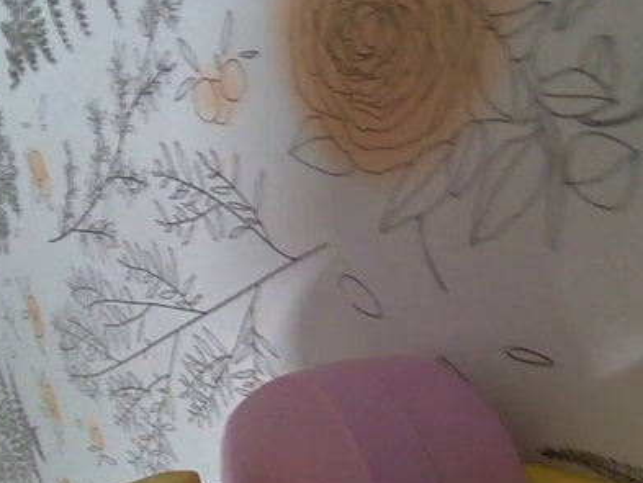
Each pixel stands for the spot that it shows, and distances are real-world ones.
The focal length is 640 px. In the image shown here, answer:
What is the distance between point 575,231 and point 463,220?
0.055 feet

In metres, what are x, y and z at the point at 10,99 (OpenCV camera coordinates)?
(-0.105, -0.048, 0.221)

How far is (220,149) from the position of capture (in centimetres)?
13.4

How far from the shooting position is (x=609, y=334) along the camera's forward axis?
3.08 inches

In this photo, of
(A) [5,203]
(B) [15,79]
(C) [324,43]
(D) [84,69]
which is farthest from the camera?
(A) [5,203]

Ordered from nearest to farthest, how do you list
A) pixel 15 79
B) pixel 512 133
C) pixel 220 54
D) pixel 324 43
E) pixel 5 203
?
pixel 512 133 → pixel 324 43 → pixel 220 54 → pixel 15 79 → pixel 5 203

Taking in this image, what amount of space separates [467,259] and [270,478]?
4.3 cm

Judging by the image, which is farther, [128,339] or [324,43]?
[128,339]

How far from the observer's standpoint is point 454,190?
9.2cm

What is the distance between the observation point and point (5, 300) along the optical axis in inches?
10.64

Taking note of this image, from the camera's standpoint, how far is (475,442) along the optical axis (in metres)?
0.085

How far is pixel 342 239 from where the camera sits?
0.112m

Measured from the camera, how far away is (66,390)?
236 mm

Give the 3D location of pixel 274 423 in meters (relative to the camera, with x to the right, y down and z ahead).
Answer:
(-0.007, 0.028, 0.097)

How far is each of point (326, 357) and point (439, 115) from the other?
5.2 cm

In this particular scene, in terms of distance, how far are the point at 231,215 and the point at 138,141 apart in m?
0.040

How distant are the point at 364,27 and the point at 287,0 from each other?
0.75 inches

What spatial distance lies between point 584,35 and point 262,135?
0.065 m

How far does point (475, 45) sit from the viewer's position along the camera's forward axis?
0.085 meters

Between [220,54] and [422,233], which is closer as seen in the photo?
[422,233]

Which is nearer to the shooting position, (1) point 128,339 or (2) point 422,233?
(2) point 422,233

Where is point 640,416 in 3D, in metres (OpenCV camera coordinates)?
(0.040, 0.022, 0.077)

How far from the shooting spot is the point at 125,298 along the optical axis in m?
0.183
